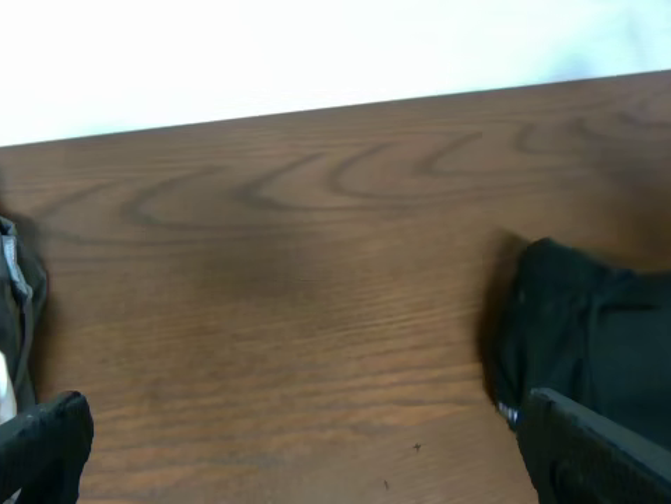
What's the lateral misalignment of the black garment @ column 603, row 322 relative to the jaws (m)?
Roughly 0.239m right.
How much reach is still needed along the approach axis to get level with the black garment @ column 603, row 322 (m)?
About 0.231m, forward only.
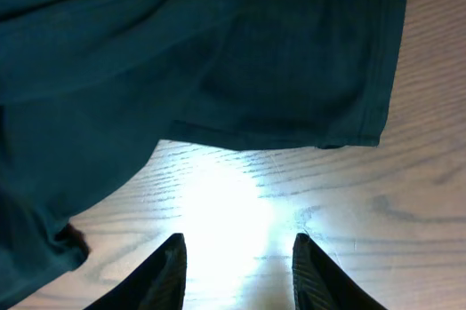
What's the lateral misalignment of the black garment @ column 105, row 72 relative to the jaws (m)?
Roughly 0.114m left.
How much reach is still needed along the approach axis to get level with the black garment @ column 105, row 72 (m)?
About 0.173m, forward only.
